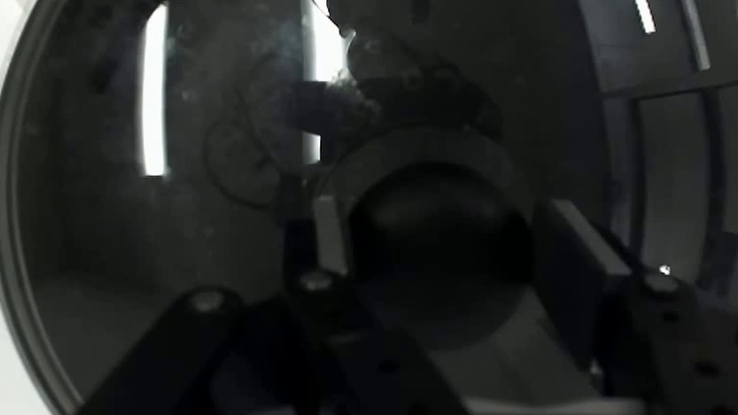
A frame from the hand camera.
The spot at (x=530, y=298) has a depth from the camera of 7 inches.
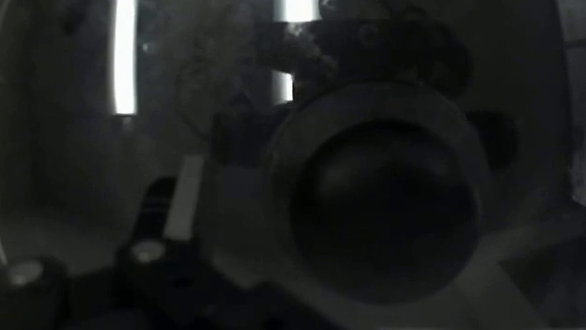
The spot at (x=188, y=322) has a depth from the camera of 4 inches.
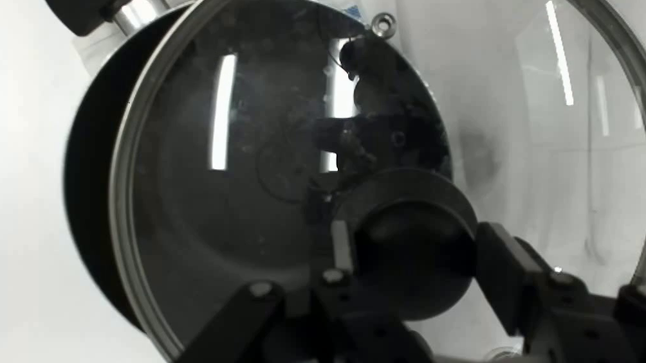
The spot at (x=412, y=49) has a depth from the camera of 15 inches.
